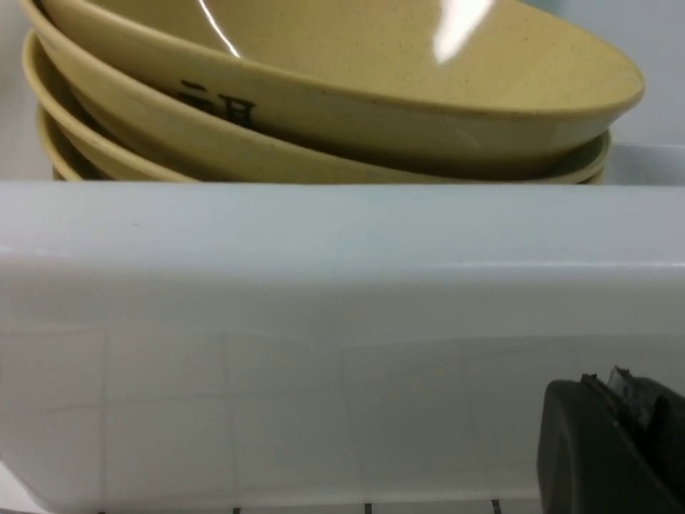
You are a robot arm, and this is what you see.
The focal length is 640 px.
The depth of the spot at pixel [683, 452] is 9.1 cm.
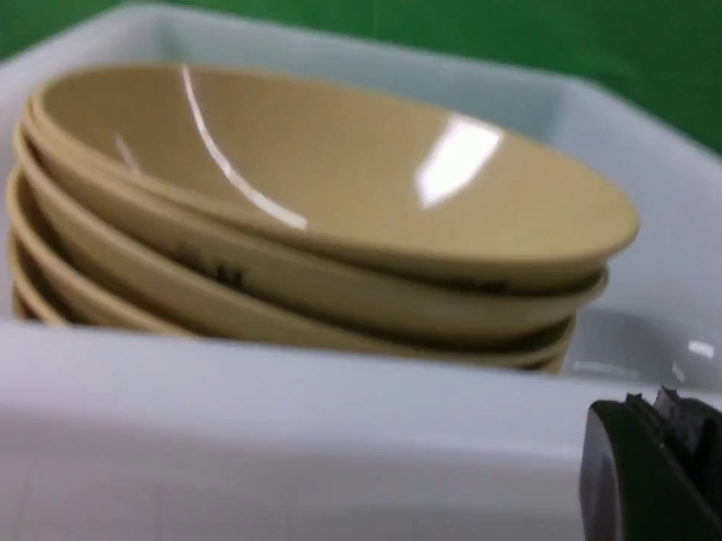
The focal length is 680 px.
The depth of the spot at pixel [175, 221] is 17.6 cm.
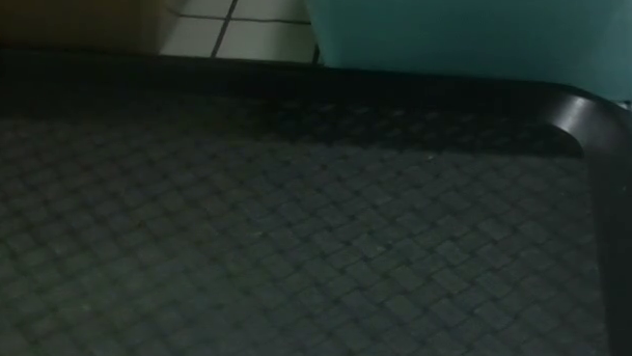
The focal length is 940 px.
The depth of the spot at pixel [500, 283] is 31.3 cm.
